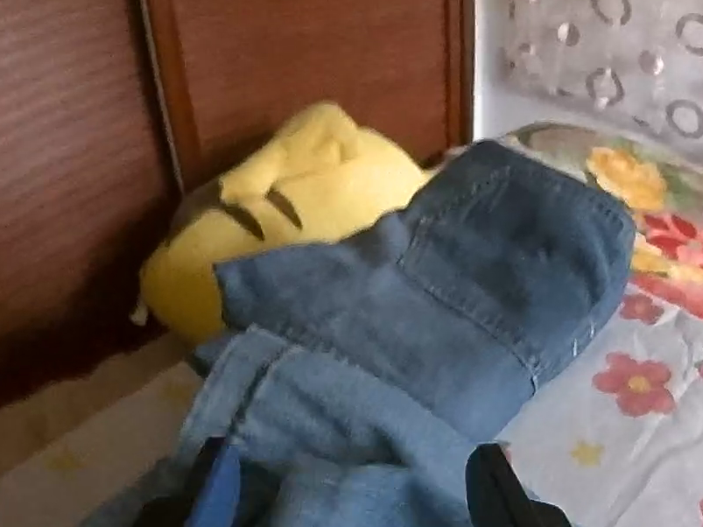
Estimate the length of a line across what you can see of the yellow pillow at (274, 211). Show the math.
True span ≈ 36.6 cm
Edges: (144, 301), (384, 136)
Span in pixels = √((384 − 144)² + (301 − 136)²) = 291 px
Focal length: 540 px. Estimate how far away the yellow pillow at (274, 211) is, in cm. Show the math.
Distance from the camera = focal length × true span / span in pixels = 540 × 36.6 / 291 = 67.9 cm
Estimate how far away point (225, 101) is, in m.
0.755
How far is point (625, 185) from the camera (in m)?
1.038
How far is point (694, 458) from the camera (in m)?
0.249
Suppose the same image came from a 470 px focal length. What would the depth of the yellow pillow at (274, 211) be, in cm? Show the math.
Distance from the camera = focal length × true span / span in pixels = 470 × 36.6 / 291 = 59.1 cm
